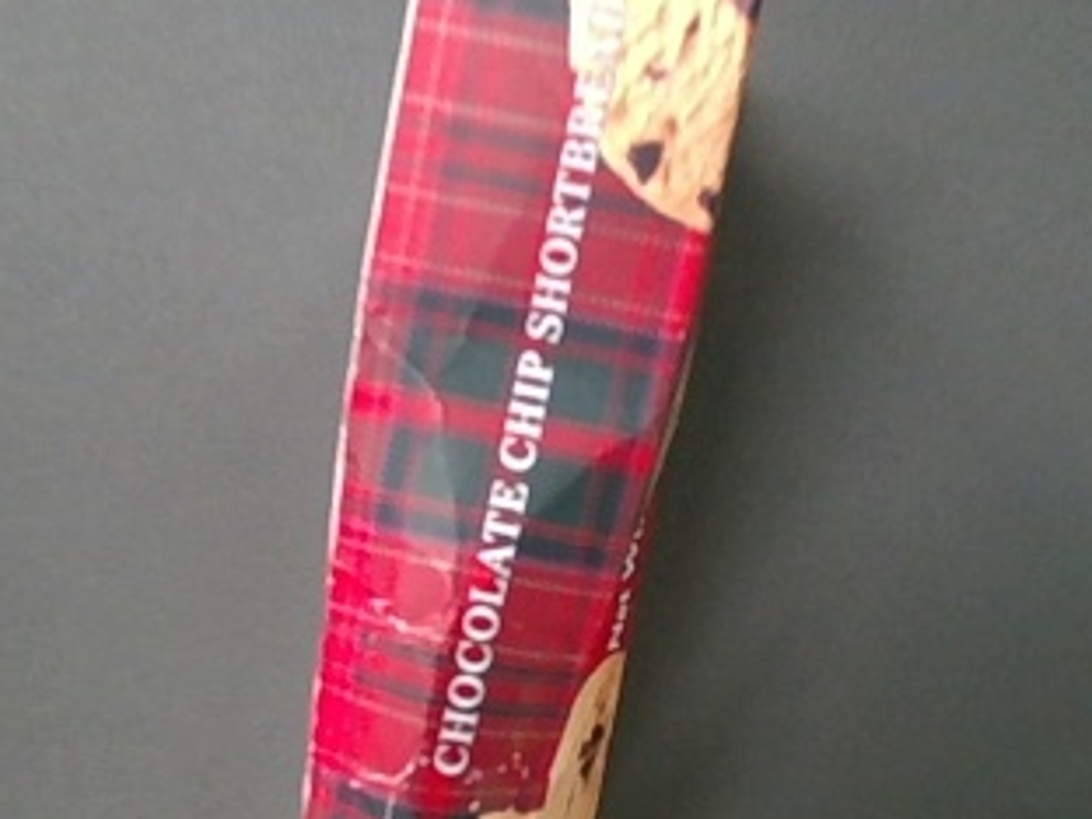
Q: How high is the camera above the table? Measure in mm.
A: 249 millimeters
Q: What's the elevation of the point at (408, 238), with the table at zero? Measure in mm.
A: 85 millimeters
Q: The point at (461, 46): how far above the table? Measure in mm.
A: 87 millimeters
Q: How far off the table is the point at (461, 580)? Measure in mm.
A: 88 millimeters
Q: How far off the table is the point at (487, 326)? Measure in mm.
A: 88 millimeters
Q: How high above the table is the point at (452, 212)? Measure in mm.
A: 87 millimeters
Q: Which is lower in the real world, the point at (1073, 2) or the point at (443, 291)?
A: The point at (1073, 2)
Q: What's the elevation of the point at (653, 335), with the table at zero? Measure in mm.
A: 87 millimeters
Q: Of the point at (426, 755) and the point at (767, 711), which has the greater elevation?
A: The point at (426, 755)
